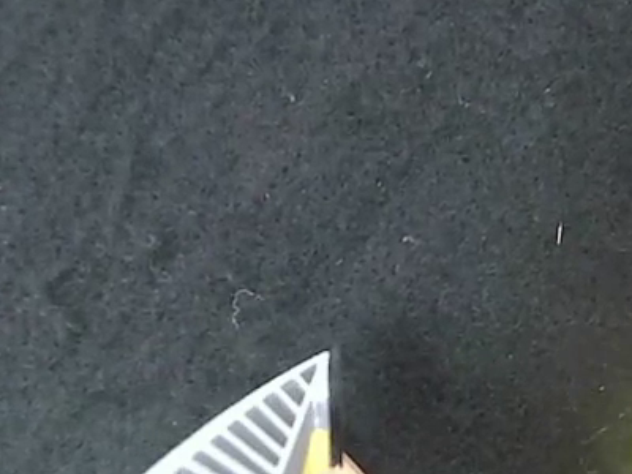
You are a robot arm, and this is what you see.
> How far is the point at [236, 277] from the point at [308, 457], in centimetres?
Around 4.6 centimetres.
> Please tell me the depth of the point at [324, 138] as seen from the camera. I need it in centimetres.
Around 14.6 centimetres.
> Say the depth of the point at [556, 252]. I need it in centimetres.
Around 14.7 centimetres.
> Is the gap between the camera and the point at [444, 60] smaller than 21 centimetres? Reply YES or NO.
YES.
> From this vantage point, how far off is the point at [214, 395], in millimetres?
Around 145 millimetres.
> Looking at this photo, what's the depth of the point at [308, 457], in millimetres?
Around 110 millimetres.
